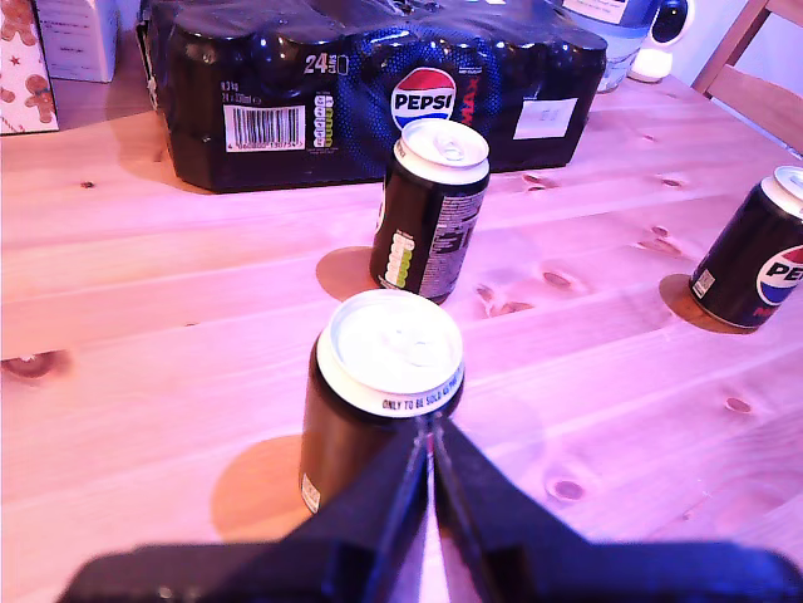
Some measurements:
What distance separates the top can at pixel (442, 151) from the camera (cm)? Just the number.
31.2

More than 9 cm wide: is that true of the top can at pixel (442, 151)?
No.

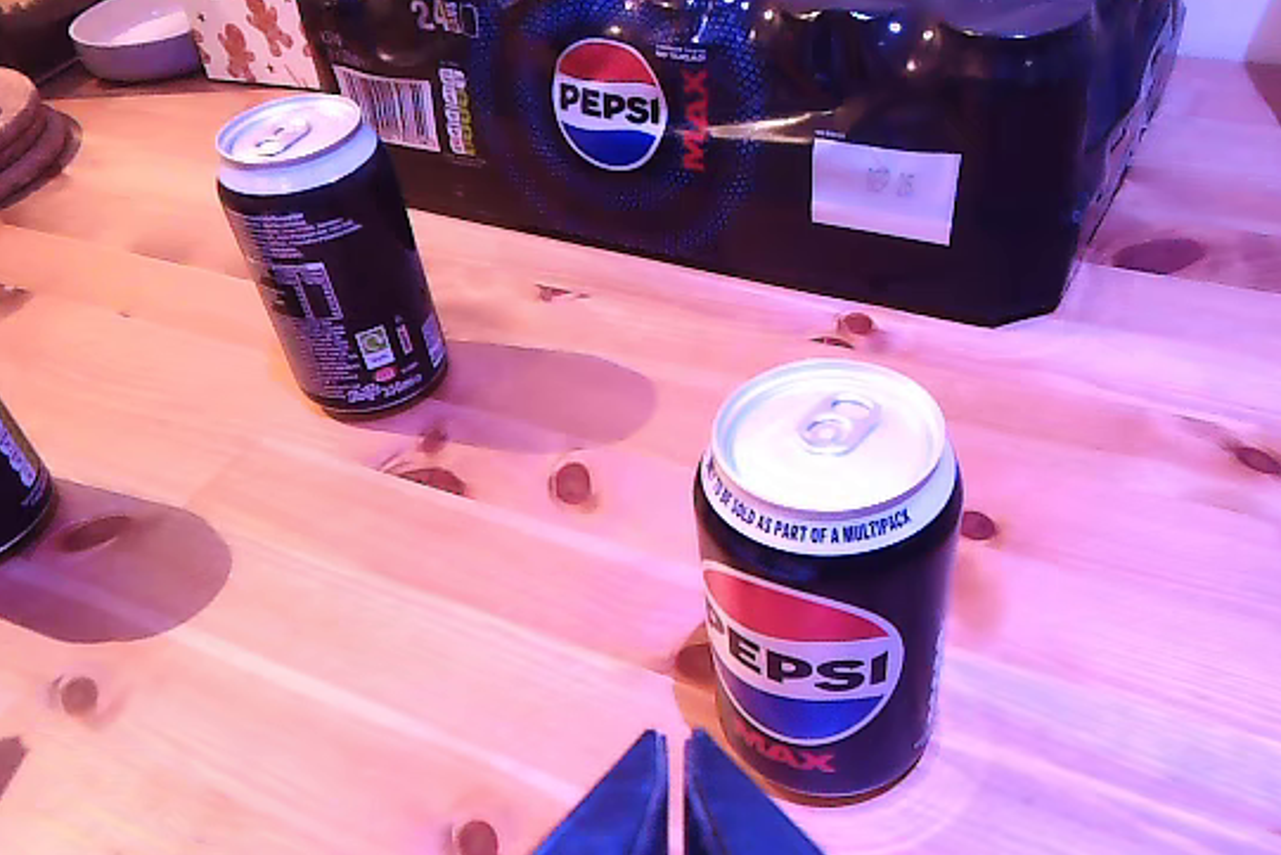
What distance separates the bottom can at pixel (827, 486) from the camera (cm)? Just the number.
23.9

More than 10 cm wide: is that true of the bottom can at pixel (827, 486)?
No.

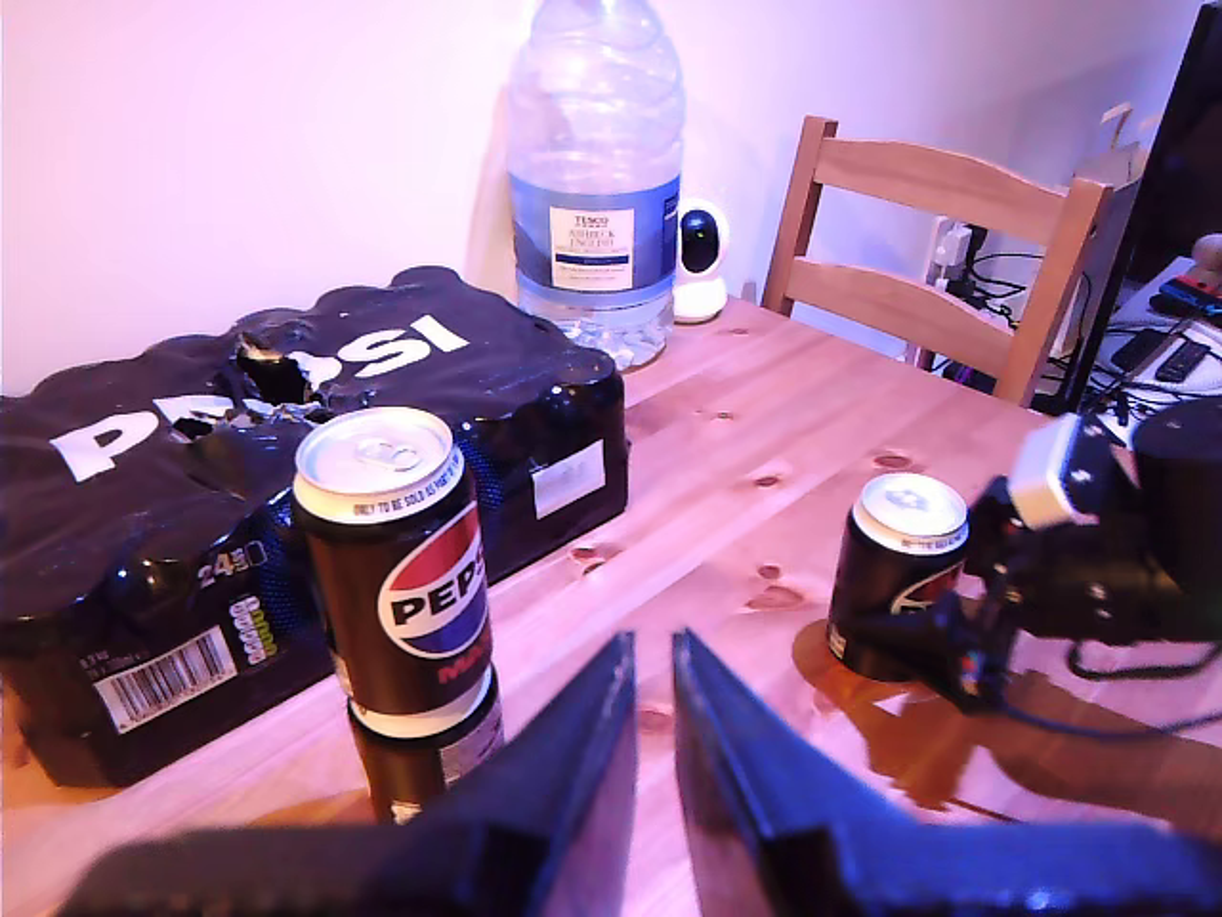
What distance separates the top can at pixel (375, 467) from the camera (cm)? Just the number.
30.3

